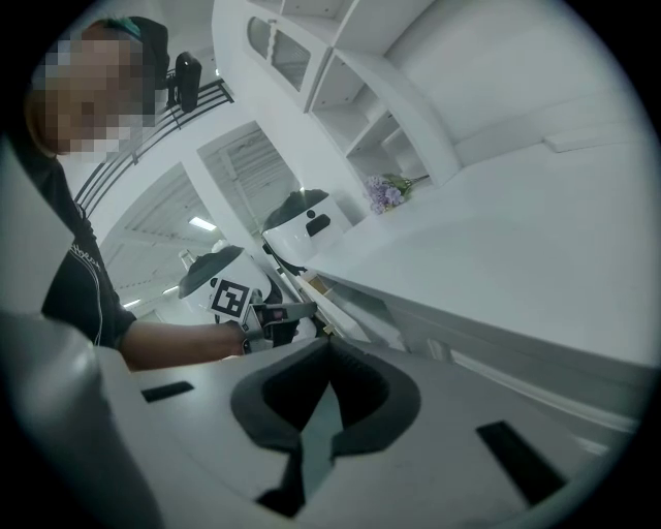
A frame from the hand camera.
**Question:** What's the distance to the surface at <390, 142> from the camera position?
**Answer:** 553 mm.

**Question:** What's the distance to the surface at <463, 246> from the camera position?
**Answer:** 113 mm.

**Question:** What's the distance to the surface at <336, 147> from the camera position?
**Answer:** 518 mm.

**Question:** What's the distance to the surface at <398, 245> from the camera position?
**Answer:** 202 mm.

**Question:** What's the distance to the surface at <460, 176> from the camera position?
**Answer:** 314 mm.

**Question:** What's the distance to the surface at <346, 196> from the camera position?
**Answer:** 1109 mm.

